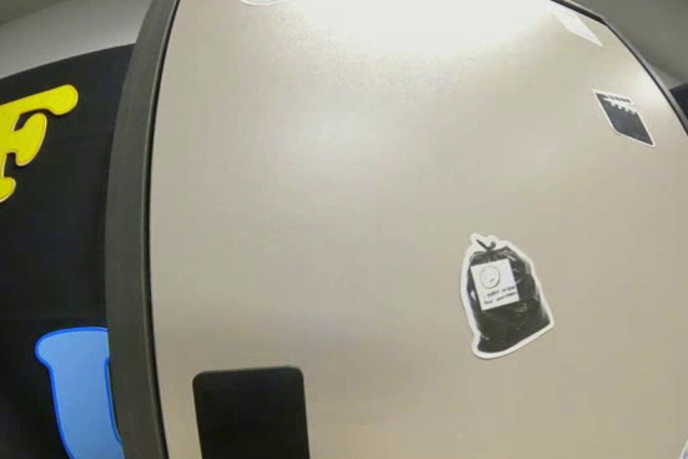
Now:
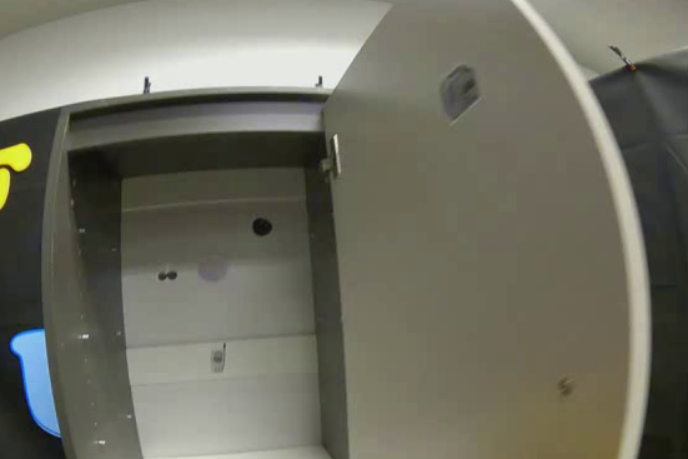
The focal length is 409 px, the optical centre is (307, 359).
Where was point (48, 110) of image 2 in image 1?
[98, 55]
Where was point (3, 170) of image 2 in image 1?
[38, 115]
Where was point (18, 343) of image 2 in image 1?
[46, 346]
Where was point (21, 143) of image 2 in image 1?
[65, 84]
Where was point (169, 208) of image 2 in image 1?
hidden
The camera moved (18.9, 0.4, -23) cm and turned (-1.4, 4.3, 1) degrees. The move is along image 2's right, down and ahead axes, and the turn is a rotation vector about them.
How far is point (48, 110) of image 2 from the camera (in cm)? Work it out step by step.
Match in image 1: (98, 55)
Lens distortion: too large to triangulate
Depth ≈ 72.0 cm
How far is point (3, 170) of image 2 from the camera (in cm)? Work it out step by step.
Match in image 1: (38, 115)
Lens distortion: too large to triangulate
Depth ≈ 71.6 cm
